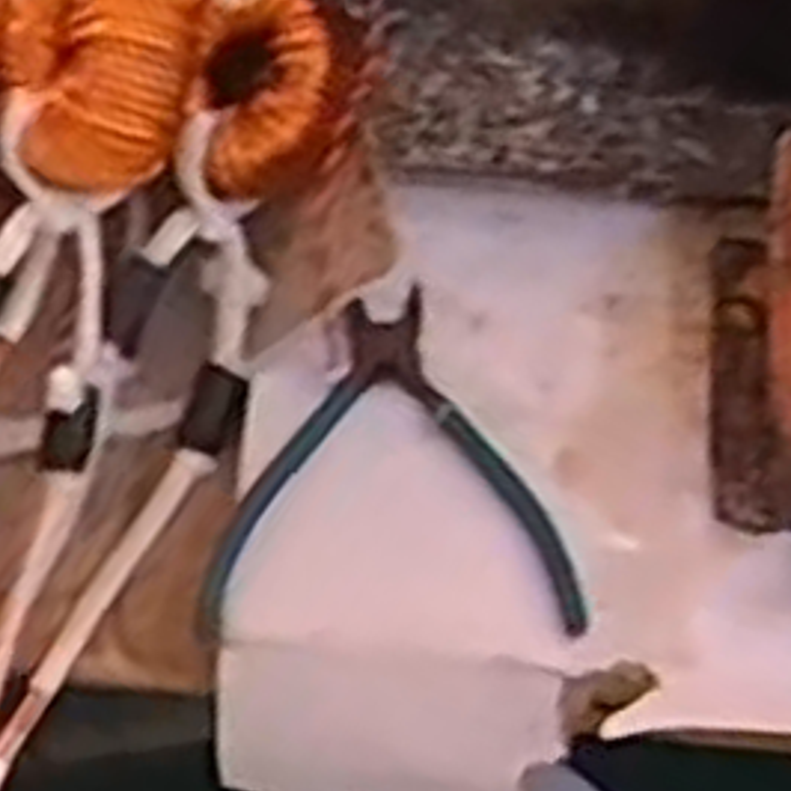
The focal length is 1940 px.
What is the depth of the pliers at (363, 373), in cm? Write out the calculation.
Opposite edges: (202, 598), (587, 600)
True span across the line of sight ≈ 13.4 cm
Apparent span = √((587 − 202)² + (600 − 598)²) = 385 px
Distance from the camera = focal length × true span / apparent span = 1940 × 13.4 / 385 = 67.5 cm
